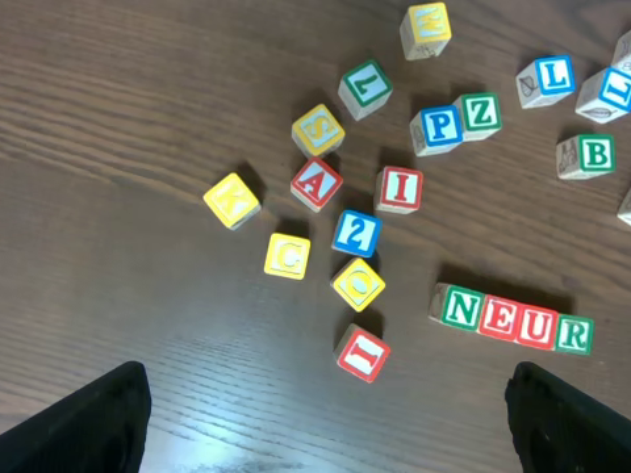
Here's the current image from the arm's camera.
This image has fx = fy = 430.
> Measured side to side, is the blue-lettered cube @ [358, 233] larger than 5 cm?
No
